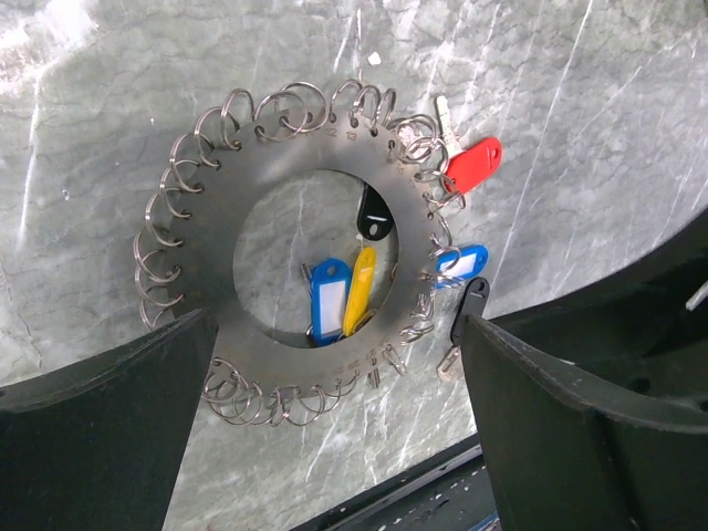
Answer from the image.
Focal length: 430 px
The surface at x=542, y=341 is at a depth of 22.1 cm.
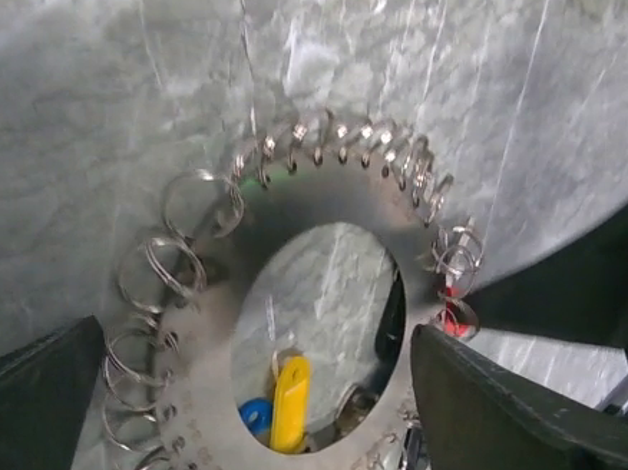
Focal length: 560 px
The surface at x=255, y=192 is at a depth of 17.9 cm.
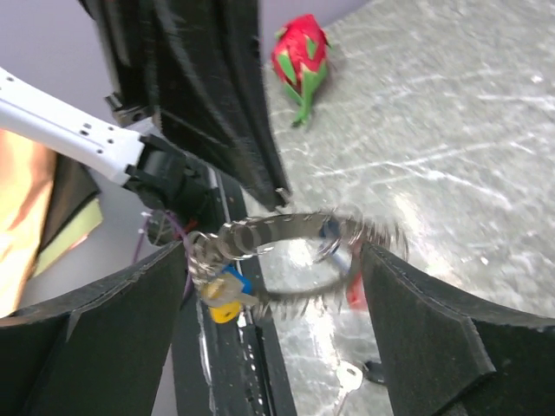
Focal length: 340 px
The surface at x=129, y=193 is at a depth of 66.0 cm.
